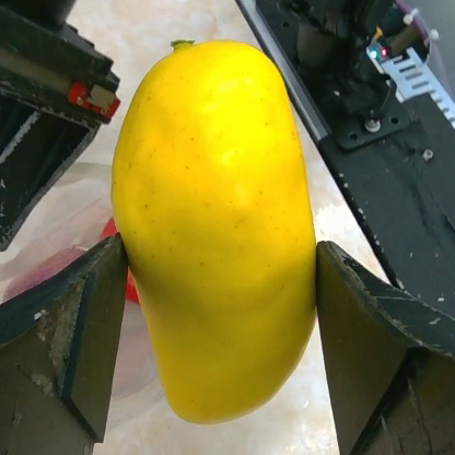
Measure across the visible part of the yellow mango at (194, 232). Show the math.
True span ≈ 5.7 cm
Edges: (125, 243), (311, 215)
Span in pixels = √((311 - 125)² + (243 - 215)²) = 188 px
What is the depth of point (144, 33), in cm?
49.1
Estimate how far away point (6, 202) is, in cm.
19.5
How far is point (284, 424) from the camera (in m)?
0.334
